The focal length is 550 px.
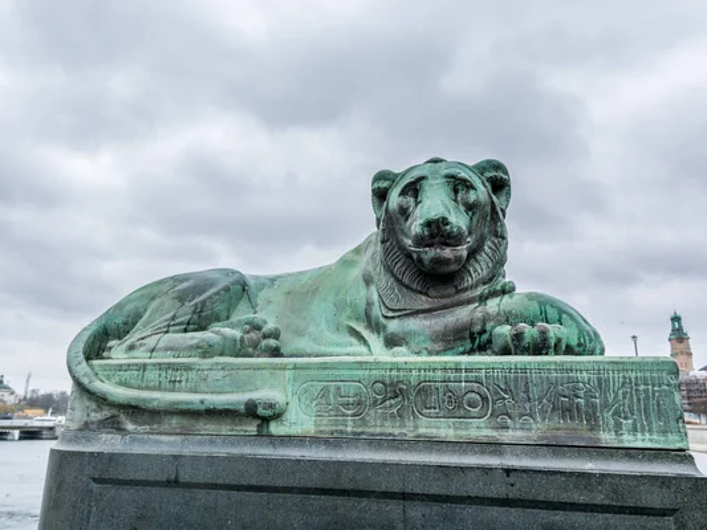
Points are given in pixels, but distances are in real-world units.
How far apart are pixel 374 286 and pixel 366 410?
3.63 feet

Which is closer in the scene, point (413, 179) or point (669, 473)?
point (669, 473)

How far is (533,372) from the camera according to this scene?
288 centimetres

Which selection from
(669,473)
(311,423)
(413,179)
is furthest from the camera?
(413,179)

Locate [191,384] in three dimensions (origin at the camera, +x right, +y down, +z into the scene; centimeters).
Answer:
(-99, 74, 336)

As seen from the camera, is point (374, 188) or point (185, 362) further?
point (374, 188)

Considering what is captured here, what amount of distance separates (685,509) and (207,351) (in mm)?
2705

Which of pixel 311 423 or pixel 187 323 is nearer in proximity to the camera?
pixel 311 423

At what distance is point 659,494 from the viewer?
253 cm

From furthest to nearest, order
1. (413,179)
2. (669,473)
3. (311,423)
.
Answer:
(413,179) > (311,423) > (669,473)

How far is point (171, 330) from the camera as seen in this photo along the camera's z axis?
3914 millimetres

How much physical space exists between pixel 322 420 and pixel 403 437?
0.47 metres

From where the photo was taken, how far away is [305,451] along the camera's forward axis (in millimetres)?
3009

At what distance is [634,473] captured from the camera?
8.49 ft

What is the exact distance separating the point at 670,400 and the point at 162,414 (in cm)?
279

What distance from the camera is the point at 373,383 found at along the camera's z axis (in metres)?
3.07

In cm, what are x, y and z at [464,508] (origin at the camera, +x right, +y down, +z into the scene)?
(54, 119, 269)

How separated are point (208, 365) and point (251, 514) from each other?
913 mm

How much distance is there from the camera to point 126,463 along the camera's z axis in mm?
3175

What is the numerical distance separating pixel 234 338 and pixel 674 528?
2.60 metres

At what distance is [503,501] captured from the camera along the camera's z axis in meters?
2.66

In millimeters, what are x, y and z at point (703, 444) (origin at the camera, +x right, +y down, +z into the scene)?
(16046, 8236, 25363)

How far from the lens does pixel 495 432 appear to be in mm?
2834
